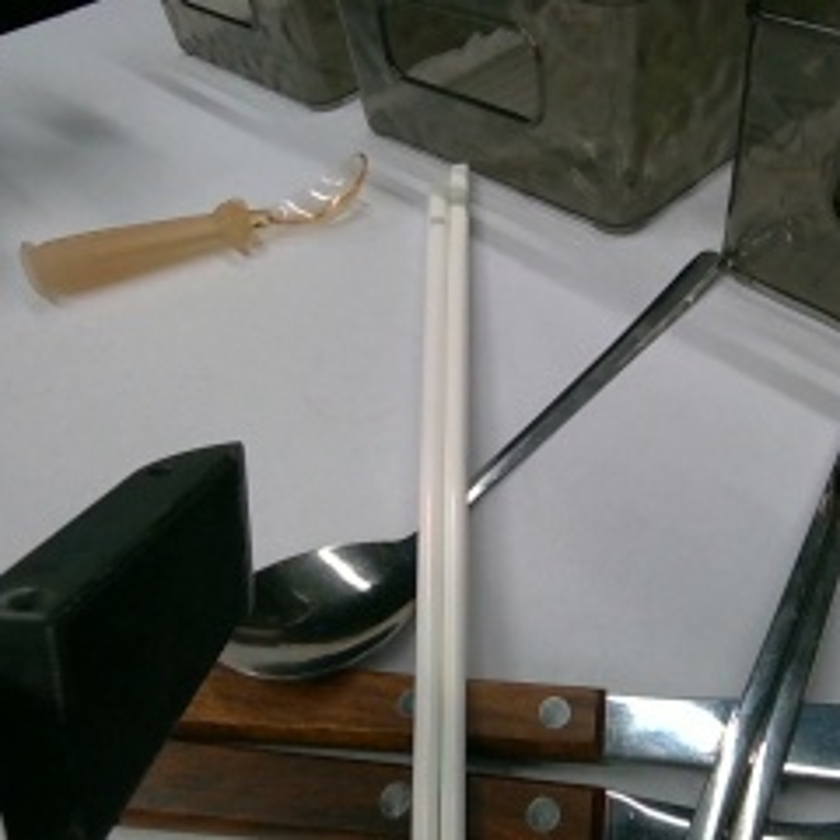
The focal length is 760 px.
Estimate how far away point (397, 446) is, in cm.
20.5
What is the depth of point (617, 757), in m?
0.14
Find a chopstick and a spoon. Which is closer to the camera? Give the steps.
Chopstick: at (764, 715), depth ≈ 14.2 cm
Spoon: at (75, 264), depth ≈ 27.0 cm
Comparison: 14.2 < 27.0
Answer: chopstick
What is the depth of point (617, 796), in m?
0.14
